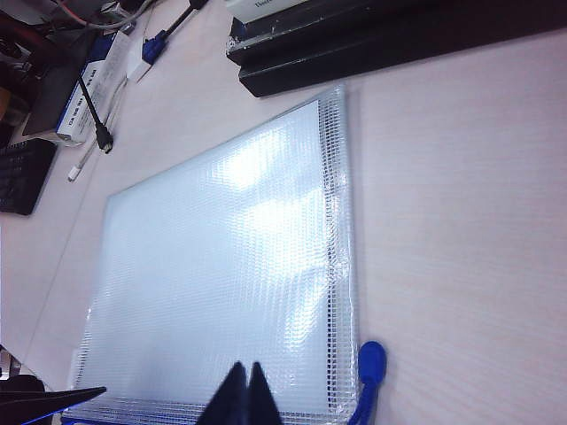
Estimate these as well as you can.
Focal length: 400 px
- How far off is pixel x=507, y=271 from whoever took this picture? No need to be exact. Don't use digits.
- one hundred ninety-three millimetres
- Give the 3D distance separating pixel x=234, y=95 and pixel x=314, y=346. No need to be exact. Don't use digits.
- two hundred sixty-one millimetres
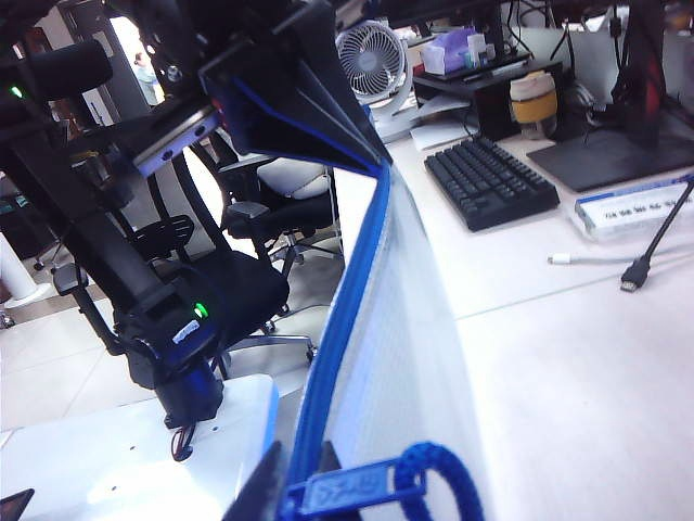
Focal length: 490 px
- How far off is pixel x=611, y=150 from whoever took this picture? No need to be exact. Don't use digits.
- eight hundred thirty-eight millimetres
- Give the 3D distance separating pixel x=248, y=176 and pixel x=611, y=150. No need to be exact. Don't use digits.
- one thousand four hundred forty-five millimetres
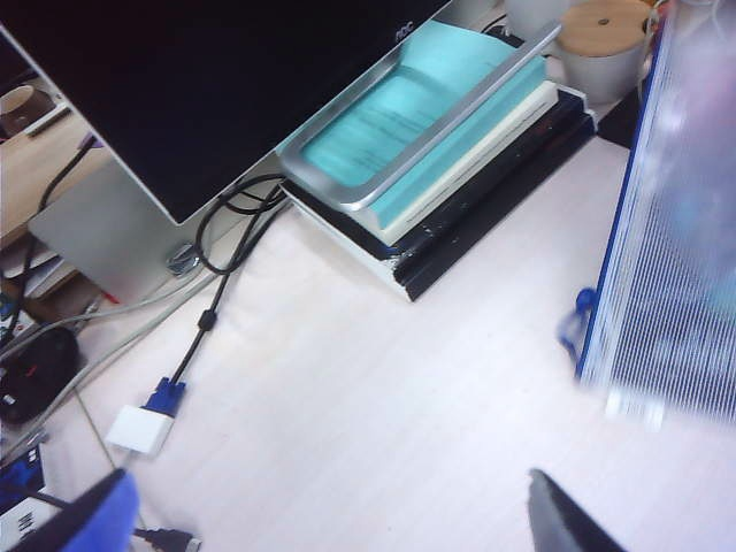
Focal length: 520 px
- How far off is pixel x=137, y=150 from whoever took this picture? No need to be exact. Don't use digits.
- three hundred seventy millimetres
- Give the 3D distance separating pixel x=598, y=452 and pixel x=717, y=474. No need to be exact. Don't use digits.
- eighty millimetres
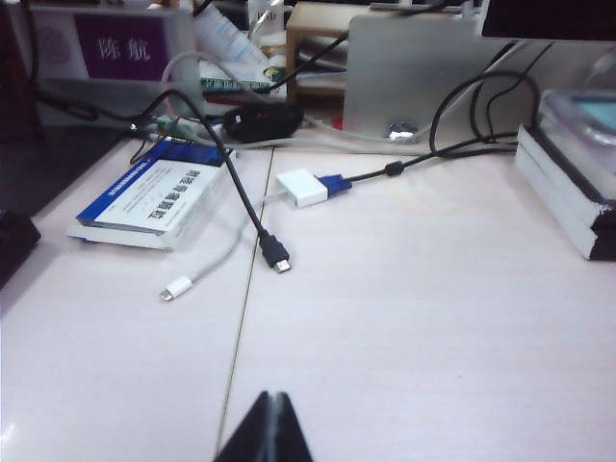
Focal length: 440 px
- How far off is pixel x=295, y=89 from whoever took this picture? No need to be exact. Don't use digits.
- six hundred fifty-nine millimetres
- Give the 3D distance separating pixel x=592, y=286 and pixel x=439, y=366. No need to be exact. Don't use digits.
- one hundred eighty-three millimetres
